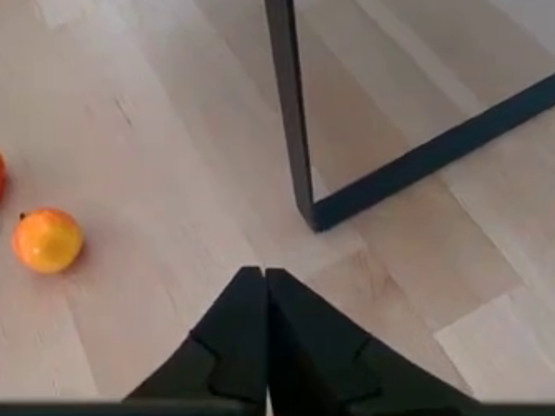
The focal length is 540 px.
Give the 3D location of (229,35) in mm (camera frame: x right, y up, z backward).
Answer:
(-30, 106, -328)

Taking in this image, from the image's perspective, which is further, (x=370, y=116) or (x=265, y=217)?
(x=370, y=116)

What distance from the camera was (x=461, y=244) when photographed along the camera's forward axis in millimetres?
254

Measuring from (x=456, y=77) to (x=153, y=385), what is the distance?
0.906 feet

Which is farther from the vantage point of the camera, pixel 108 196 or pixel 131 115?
pixel 131 115

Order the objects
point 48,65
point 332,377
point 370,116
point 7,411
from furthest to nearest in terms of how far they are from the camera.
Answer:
point 48,65 > point 370,116 > point 332,377 > point 7,411

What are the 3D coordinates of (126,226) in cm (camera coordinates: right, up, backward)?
(-7.9, -0.9, -27.3)

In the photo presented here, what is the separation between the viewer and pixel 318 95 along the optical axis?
0.301 meters

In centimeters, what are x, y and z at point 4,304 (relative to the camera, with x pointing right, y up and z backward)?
(-13.8, -4.8, -25.7)

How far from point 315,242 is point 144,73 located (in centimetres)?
15.1

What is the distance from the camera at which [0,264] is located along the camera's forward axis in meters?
0.268

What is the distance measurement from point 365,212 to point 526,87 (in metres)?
0.110

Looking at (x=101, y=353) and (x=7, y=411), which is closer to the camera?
(x=7, y=411)

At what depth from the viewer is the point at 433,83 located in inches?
11.71

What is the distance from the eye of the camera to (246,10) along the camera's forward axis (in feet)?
1.105

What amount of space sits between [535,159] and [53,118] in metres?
0.262

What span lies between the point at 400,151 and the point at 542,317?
98mm

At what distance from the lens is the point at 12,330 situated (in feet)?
0.821

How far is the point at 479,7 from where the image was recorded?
0.319m

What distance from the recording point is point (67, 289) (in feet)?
0.848

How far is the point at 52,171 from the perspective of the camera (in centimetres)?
29.2

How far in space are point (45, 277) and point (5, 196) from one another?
60mm

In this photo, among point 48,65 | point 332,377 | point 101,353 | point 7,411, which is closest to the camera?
point 7,411
